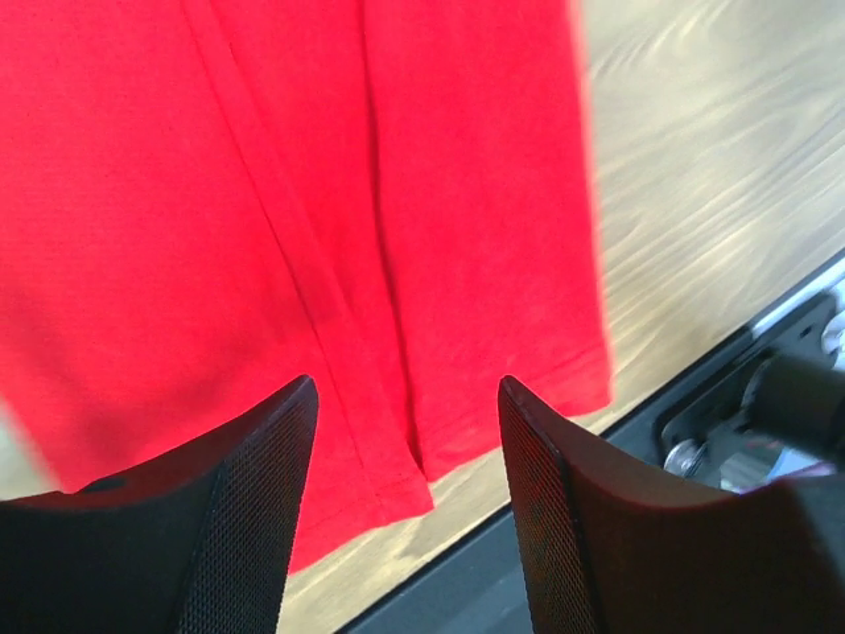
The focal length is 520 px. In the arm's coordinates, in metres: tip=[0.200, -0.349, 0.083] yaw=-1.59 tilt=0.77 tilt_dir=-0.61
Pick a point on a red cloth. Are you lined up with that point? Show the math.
Red cloth: at (259, 192)
Going straight down, the gripper lands at: (331, 333)
Offset right in the picture: about -0.024 m
Offset up in the picture: about 0.055 m
Picture right, in the arm's axes = (cos(yaw), sin(yaw)) = (cos(-1.59), sin(-1.59)) = (-0.019, -1.000)
Picture up, in the arm's axes = (-sin(yaw), cos(yaw)) = (1.000, -0.019)
Move = offset right * picture right + offset up * picture up = -0.024 * (-0.019, -1.000) + 0.055 * (1.000, -0.019) = (0.055, 0.023) m
Goal = tip + move = (0.200, -0.349) + (0.055, 0.023) = (0.255, -0.326) m
Length of the move = sqrt(0.055^2 + 0.023^2) = 0.060 m
Lined up (within 0.02 m)? 0.060 >= 0.02, so no
